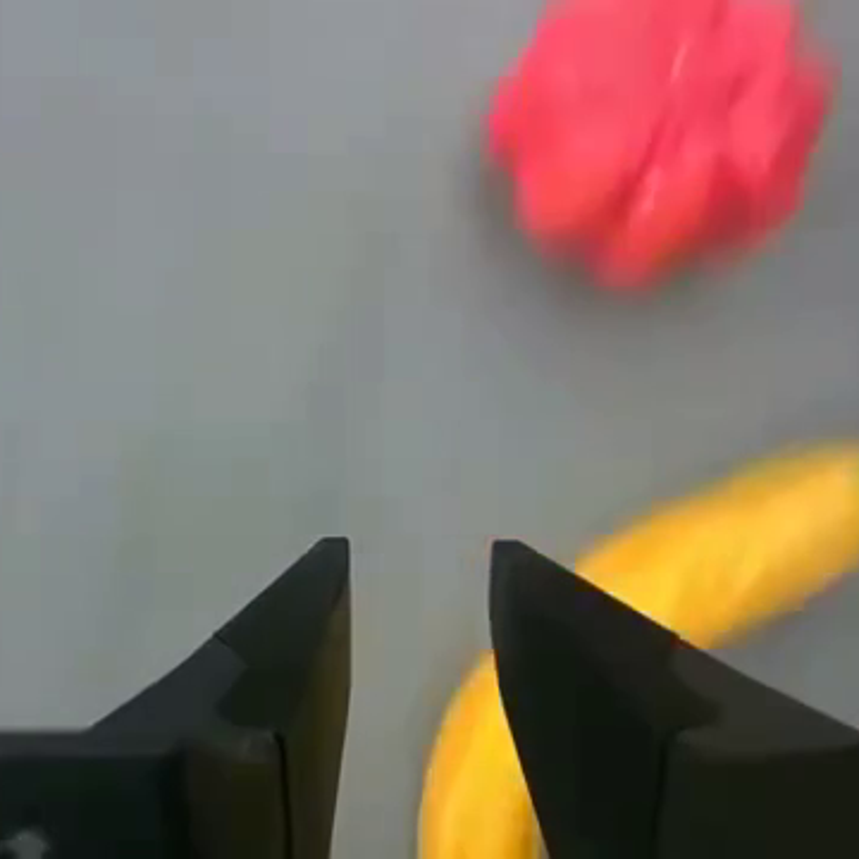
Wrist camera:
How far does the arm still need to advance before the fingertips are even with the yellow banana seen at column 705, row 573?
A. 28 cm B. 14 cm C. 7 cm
C. 7 cm

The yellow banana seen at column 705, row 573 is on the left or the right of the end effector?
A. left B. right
B. right

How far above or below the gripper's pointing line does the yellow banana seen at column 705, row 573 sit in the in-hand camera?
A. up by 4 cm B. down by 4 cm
B. down by 4 cm

